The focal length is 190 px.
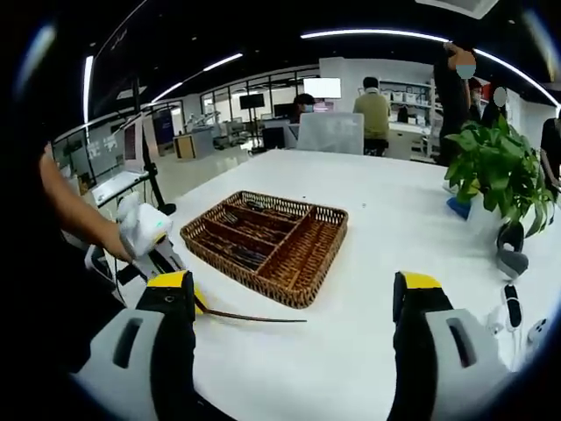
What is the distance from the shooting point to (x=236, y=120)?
216.70 inches

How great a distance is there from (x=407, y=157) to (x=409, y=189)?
231.6cm

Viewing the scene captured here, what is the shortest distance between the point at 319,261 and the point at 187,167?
4858 millimetres

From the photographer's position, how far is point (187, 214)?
573 millimetres

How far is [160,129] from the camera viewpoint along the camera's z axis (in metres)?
4.95

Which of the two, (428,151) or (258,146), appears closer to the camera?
(428,151)

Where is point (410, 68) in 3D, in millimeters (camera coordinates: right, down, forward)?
(3167, -3327, 3239)

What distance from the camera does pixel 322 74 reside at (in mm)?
4592

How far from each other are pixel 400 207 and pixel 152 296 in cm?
60.1

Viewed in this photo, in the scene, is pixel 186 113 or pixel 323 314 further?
pixel 186 113

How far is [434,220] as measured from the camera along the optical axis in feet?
1.36

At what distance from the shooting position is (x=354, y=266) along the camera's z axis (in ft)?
1.10

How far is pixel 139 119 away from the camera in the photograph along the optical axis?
50.6 centimetres

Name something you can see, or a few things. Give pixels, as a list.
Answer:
- potted plant [495, 167]

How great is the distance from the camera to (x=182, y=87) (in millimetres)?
4899

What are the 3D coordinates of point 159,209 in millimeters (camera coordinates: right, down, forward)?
(-487, 53, 566)

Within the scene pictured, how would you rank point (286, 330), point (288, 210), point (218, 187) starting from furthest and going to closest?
1. point (218, 187)
2. point (288, 210)
3. point (286, 330)

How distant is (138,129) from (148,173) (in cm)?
19.4
